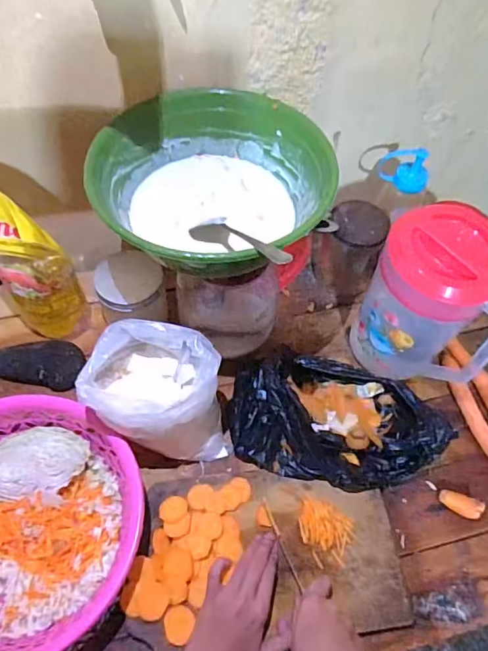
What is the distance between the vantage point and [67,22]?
1.613ft

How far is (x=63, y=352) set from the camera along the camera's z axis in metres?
0.643

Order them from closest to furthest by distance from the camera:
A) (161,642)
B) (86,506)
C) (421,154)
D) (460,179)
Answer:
(161,642) < (86,506) < (421,154) < (460,179)

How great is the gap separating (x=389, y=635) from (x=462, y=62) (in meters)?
0.698

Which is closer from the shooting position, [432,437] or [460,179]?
[432,437]

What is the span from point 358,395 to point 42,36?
1.813 feet

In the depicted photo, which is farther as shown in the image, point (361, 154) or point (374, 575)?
point (361, 154)

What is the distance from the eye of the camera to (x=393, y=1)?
553 millimetres

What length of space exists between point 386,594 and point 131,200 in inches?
20.17

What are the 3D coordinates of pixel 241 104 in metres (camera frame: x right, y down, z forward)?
(-0.003, -0.254, 0.555)

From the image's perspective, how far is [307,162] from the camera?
0.526m

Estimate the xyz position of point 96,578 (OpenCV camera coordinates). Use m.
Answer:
(-0.153, 0.263, 0.502)

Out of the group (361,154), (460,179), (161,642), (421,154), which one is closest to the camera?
(161,642)

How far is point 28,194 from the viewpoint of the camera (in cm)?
65.9

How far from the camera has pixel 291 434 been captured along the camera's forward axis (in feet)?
1.948

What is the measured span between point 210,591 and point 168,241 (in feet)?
1.185

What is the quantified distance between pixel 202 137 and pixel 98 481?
422 mm

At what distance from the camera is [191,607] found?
0.507 meters

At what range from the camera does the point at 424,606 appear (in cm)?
53.3

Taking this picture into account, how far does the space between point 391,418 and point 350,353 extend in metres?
0.113

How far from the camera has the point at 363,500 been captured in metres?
0.578

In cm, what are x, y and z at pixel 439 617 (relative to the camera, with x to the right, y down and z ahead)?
(21.4, 31.9, 52.8)
